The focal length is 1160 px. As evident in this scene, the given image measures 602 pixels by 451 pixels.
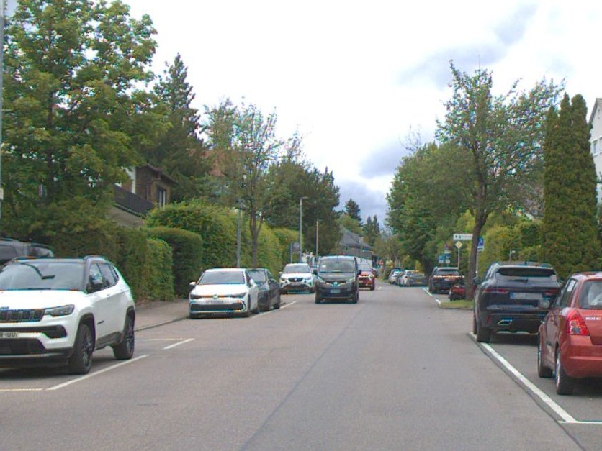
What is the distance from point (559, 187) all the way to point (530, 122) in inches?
176

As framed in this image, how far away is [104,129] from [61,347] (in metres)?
19.2

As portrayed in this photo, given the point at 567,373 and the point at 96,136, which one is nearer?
the point at 567,373

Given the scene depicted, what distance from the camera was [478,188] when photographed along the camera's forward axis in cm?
4905

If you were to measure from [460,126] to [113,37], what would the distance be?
14.6 m

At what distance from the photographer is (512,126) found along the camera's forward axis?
43.1 meters

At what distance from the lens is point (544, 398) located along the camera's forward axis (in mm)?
13586

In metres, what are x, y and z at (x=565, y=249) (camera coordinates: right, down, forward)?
(9.54, 0.82, 41.32)

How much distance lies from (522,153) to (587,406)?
3551 centimetres

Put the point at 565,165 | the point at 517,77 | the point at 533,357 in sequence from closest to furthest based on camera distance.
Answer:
the point at 533,357, the point at 565,165, the point at 517,77

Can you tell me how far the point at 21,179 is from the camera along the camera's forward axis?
3477cm

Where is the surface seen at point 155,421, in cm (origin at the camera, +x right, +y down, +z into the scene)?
(-143, 186, 1174)

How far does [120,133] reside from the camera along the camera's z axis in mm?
34931

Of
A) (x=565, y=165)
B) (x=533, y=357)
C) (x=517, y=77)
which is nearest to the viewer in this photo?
(x=533, y=357)

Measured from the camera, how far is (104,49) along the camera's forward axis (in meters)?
37.0

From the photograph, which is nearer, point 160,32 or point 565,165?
point 160,32

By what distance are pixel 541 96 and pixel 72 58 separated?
1854cm

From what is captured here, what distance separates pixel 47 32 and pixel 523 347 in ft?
63.6

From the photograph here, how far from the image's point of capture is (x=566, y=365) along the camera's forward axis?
14.0 metres

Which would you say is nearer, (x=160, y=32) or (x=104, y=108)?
(x=104, y=108)

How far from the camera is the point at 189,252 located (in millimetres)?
49228

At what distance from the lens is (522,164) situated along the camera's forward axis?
45.0 m

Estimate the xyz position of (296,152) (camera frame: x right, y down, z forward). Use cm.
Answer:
(-16, -281, 4725)
